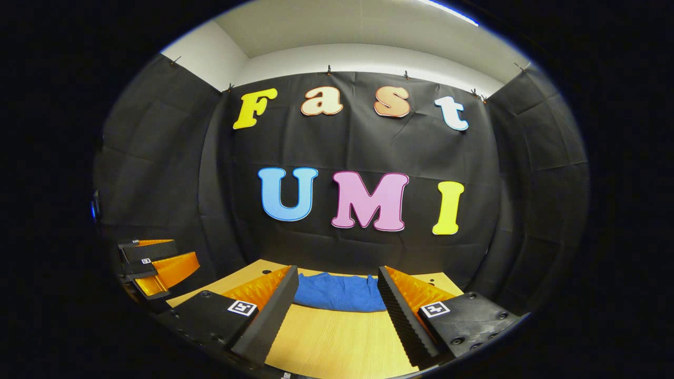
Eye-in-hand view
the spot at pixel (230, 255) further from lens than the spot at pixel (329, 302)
yes
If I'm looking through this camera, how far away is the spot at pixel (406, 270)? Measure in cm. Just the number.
77
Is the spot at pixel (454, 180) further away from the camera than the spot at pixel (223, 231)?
no
